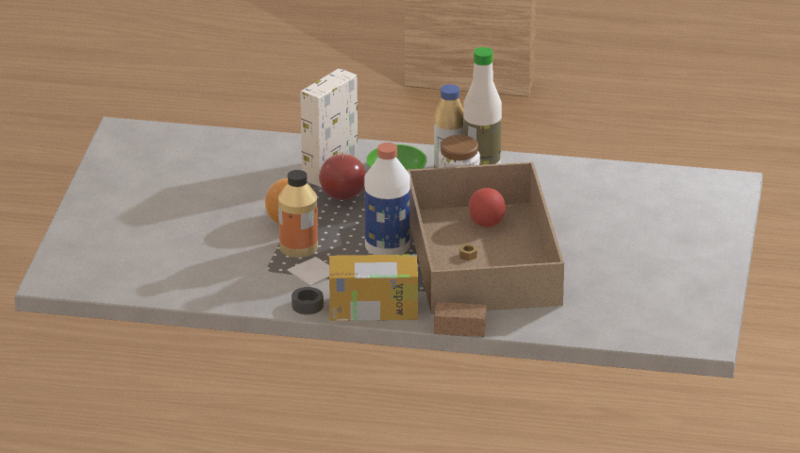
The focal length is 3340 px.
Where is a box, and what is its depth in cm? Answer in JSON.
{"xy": [328, 121], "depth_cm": 527.1}
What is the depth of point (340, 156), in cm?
526.0
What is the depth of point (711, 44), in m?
7.623
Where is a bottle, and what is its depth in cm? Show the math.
Pixel: (484, 109)
Endpoints: (482, 47), (482, 164)
Apparent size = 164 - 47 = 117 px
Real size ≈ 19.5 cm
Distance = focal length * real size / apparent size = 3340 * 19.5 / 117 = 556.7 cm
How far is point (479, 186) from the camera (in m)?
5.239
